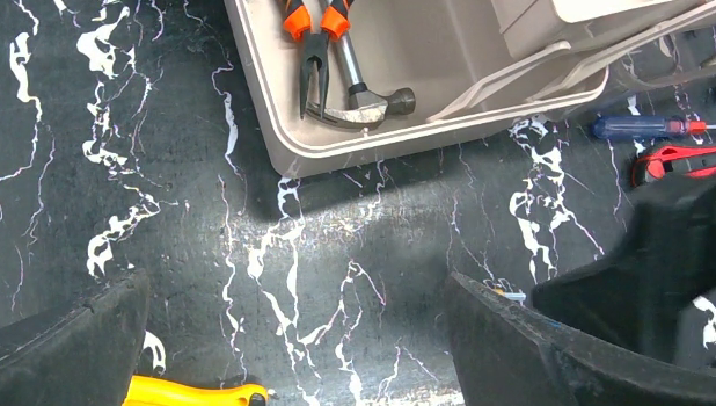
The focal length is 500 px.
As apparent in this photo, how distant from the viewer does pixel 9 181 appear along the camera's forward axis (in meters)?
0.312

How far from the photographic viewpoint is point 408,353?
36.7 centimetres

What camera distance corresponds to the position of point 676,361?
0.211m

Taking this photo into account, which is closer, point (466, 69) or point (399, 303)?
point (399, 303)

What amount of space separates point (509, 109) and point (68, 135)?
28.8cm

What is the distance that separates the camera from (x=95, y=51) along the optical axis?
348 mm

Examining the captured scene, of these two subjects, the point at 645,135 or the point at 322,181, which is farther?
the point at 645,135

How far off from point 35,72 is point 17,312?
0.549 feet

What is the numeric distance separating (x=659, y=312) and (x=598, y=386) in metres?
0.145

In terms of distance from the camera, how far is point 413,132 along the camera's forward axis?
282 millimetres

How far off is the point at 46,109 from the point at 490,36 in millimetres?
338

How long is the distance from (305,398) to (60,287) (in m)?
0.181

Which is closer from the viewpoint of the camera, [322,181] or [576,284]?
[576,284]

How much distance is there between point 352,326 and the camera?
14.13 inches

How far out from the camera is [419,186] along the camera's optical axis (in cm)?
39.8

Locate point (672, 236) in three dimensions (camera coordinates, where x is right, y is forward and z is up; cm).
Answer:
(10.7, 18.2, -1.2)

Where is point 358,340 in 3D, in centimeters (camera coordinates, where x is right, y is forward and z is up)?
(0.0, 35.8, -9.9)

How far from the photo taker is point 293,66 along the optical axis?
0.387 metres

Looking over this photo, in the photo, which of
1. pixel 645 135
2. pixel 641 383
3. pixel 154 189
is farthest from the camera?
pixel 645 135

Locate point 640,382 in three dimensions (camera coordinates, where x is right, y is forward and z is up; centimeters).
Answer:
(3.9, 7.3, -2.5)

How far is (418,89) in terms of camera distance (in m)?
0.416

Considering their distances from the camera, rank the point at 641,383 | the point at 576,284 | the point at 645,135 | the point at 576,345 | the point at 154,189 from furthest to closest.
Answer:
the point at 645,135
the point at 154,189
the point at 576,284
the point at 576,345
the point at 641,383

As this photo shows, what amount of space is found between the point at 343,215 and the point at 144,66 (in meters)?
0.183
